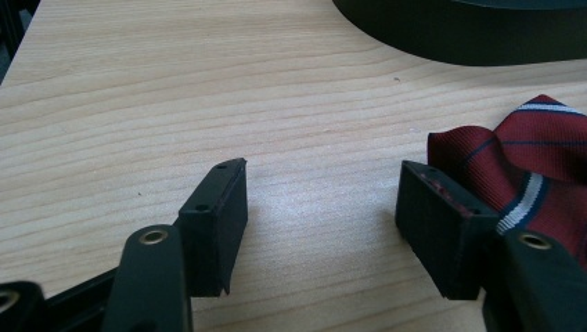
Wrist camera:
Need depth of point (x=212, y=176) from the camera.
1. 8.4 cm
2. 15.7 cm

1

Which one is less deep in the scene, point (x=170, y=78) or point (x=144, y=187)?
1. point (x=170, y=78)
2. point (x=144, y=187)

2

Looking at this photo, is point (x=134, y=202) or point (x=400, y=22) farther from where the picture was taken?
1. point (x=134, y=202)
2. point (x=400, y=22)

2

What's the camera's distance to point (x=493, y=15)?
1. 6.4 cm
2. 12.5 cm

2

